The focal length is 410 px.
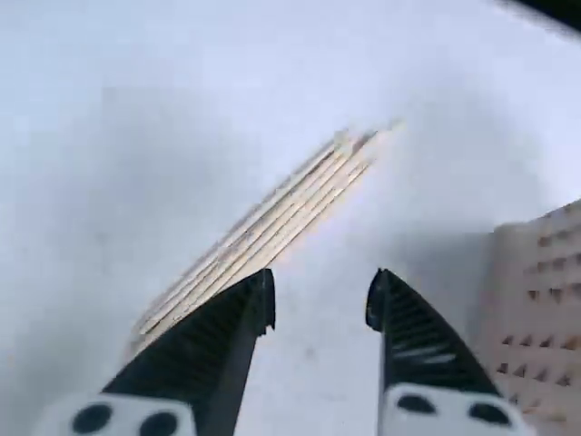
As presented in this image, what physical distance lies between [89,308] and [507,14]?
0.381 metres

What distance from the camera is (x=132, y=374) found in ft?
0.285

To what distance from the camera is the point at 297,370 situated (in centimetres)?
25.5

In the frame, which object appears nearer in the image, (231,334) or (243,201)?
(231,334)

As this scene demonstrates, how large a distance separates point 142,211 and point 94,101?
0.090 meters

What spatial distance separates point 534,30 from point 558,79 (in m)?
0.046

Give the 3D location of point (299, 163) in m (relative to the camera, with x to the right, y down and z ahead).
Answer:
(0.010, -0.035, 0.291)

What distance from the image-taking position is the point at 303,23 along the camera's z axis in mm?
322

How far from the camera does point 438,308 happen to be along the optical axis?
0.883 feet

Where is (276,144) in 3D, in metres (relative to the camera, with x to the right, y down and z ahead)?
(-0.007, -0.048, 0.294)

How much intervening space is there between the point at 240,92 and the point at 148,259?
0.447 ft

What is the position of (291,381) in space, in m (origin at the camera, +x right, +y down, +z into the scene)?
(0.004, 0.103, 0.253)

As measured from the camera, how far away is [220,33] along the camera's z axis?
0.316 meters

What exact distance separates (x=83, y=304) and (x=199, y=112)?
150 mm

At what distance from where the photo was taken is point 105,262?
0.264 m

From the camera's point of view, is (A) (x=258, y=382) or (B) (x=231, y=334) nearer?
(B) (x=231, y=334)

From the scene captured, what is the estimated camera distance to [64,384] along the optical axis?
0.244 meters

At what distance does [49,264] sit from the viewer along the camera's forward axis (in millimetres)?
261

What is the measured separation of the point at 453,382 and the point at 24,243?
0.269 m

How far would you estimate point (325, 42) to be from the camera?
0.319m

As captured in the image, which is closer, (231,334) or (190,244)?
(231,334)
